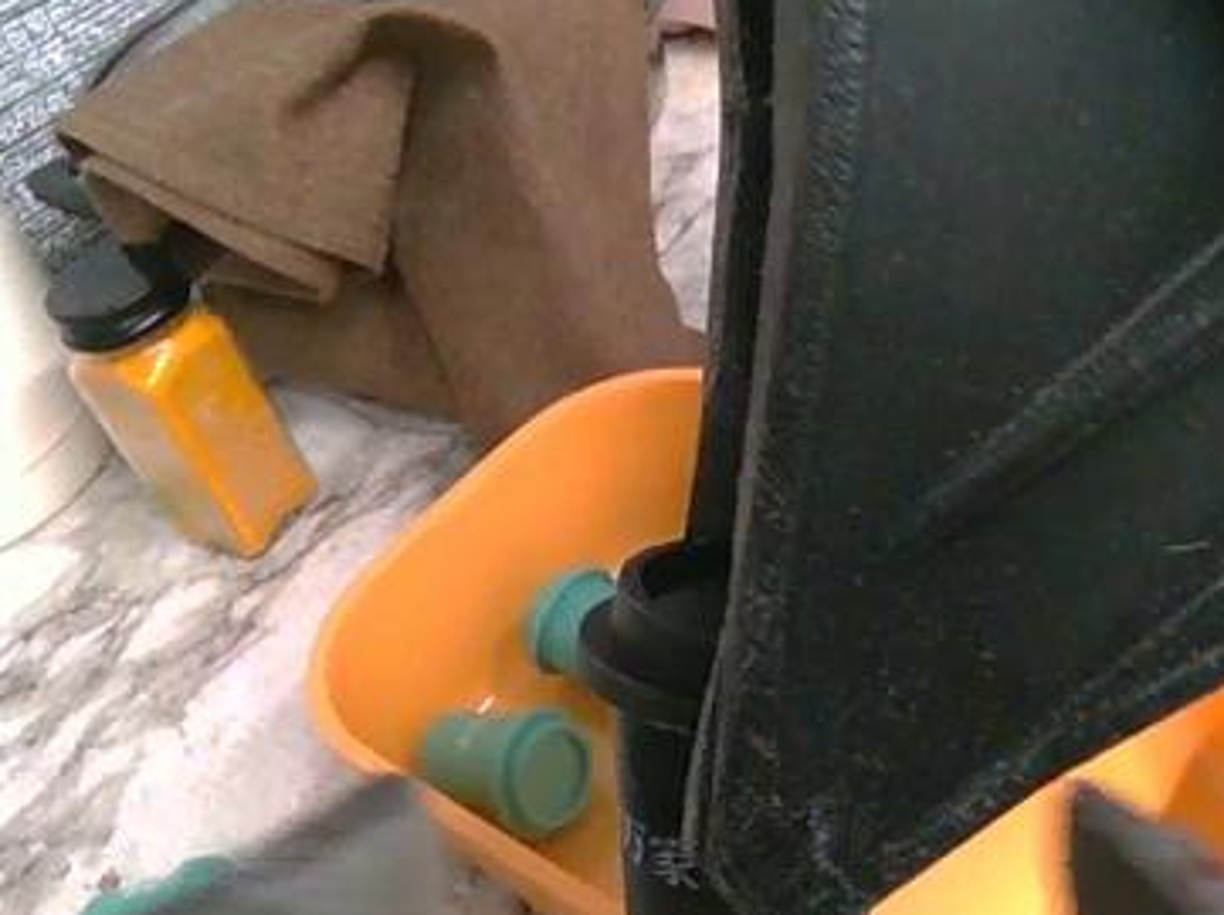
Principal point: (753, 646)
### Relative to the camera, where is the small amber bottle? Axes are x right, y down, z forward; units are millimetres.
-189, -84, 427

